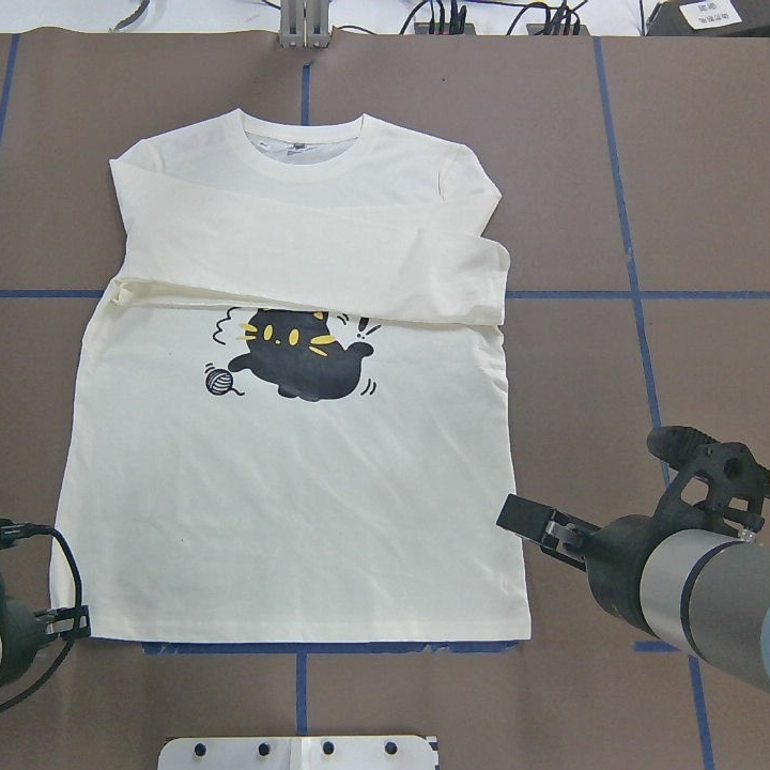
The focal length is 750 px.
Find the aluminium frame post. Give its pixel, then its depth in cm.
(304, 24), 99.1 cm
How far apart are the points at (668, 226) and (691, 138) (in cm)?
14.2
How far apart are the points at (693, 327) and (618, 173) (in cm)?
22.8
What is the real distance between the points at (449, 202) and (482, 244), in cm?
7.7
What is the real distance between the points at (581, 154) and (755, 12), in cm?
43.0
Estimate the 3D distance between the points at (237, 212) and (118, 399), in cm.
27.5
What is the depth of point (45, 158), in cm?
96.3
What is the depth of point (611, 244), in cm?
93.2
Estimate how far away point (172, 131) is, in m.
0.978
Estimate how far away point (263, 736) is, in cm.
72.0
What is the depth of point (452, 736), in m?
0.731
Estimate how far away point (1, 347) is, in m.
0.866
